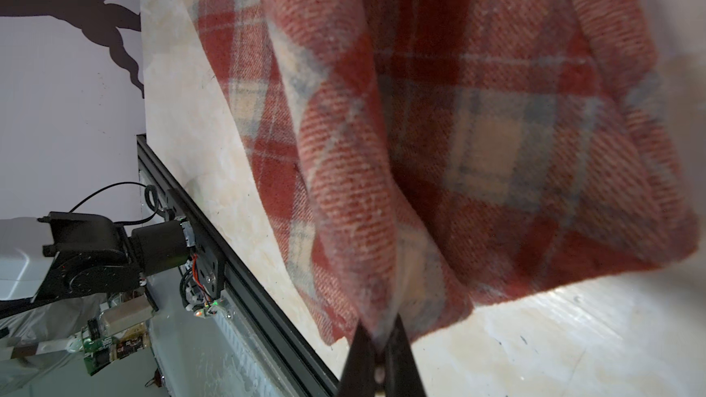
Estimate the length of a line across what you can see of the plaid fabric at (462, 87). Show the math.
True size ≈ 22.8 cm
Opposite edges: (246, 151), (647, 33)
Size in pixels = √((647 − 246)² + (151 − 33)²) = 418 px
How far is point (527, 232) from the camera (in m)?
0.113
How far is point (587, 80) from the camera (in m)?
0.095
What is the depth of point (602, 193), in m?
0.097
